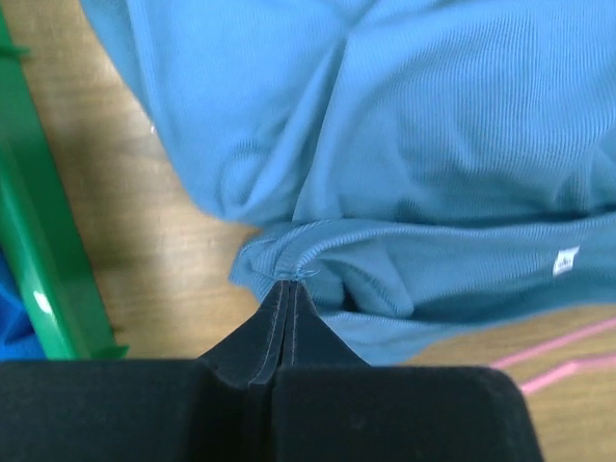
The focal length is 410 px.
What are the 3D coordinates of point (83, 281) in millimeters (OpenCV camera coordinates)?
(-112, 25, 201)

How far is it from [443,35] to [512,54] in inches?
1.30

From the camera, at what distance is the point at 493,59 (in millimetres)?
168

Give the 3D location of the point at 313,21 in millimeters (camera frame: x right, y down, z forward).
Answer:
(2, -93, 181)

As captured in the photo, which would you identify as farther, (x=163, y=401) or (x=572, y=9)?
(x=572, y=9)

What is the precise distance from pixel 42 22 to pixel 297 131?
0.127 metres

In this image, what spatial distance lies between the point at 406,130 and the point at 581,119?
7.1cm

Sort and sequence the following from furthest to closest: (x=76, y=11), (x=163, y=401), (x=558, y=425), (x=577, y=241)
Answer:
(x=558, y=425)
(x=577, y=241)
(x=76, y=11)
(x=163, y=401)

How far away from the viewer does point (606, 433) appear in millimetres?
274

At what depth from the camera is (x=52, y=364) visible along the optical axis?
0.034m

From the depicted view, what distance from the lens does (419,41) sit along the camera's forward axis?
0.516ft

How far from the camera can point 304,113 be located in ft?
0.566

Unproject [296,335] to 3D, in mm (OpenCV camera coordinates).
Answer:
(-3, 24, 94)

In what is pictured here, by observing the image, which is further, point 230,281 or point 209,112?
point 230,281

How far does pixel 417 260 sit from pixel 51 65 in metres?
0.198

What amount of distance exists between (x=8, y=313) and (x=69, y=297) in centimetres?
3.4

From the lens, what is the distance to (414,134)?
0.178 m

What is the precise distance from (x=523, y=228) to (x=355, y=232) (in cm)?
8.6

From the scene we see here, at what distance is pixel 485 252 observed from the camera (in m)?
0.207

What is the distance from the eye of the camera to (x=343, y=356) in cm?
8.1

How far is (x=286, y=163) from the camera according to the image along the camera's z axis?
0.176 m

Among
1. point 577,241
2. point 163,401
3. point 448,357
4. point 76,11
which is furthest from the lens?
point 448,357
